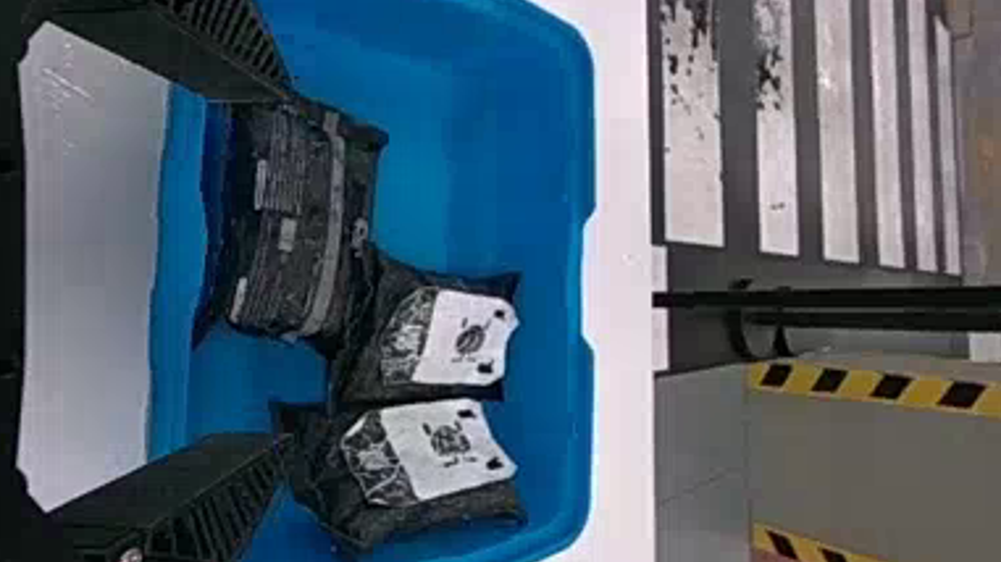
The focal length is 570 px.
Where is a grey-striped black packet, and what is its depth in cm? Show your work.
Position in the image: (290, 156)
Edges: (276, 334), (299, 104)
Apparent size = √((299 - 276)² + (334 - 104)²) = 231 px
Actual size ≈ 11.2 cm
Distance = focal length × actual size / apparent size = 570 × 11.2 / 231 = 27.6 cm
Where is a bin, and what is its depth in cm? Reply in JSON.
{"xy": [437, 59], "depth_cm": 36.4}
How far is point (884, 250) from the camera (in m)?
3.60
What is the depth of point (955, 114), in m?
5.29
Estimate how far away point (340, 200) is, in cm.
28.0
